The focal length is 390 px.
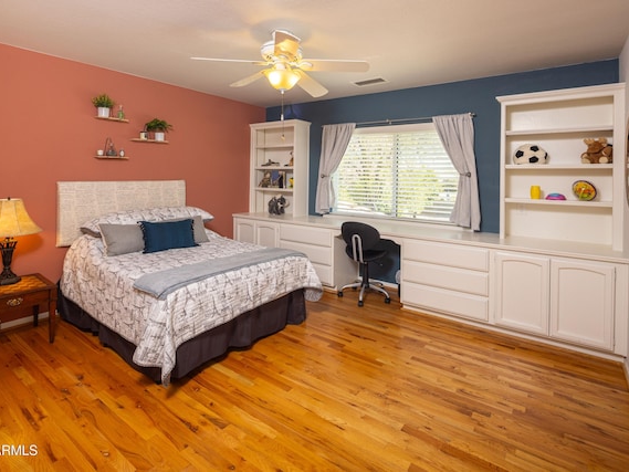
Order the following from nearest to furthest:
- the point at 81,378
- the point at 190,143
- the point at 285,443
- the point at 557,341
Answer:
the point at 285,443 < the point at 81,378 < the point at 557,341 < the point at 190,143

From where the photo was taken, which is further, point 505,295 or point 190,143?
point 190,143

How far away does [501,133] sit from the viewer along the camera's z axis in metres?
3.79

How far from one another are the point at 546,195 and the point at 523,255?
34.8 inches

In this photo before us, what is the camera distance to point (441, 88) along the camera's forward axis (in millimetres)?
4448

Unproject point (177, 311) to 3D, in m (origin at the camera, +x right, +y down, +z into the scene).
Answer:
(-0.91, 0.50, 2.57)

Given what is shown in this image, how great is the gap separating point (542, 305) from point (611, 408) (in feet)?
3.21

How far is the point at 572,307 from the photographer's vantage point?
3.15 meters

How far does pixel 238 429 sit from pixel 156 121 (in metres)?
3.54

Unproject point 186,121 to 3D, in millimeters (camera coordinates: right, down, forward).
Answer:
(-1605, -1437, 4871)

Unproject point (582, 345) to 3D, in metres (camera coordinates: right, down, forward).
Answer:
(2.15, 0.88, 3.16)

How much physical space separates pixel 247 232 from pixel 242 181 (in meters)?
0.81

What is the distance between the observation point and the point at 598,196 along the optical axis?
11.8 ft

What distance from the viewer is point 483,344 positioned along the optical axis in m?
3.38

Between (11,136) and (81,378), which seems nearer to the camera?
(81,378)

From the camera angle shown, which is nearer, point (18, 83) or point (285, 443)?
point (285, 443)

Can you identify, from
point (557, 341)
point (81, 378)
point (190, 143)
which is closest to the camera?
point (81, 378)

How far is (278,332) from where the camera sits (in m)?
3.58

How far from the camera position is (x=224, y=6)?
2535 millimetres

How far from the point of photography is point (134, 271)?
2982 millimetres

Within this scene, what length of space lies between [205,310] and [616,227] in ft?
11.1

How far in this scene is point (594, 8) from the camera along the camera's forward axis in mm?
2553

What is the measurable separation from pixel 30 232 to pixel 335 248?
2998mm
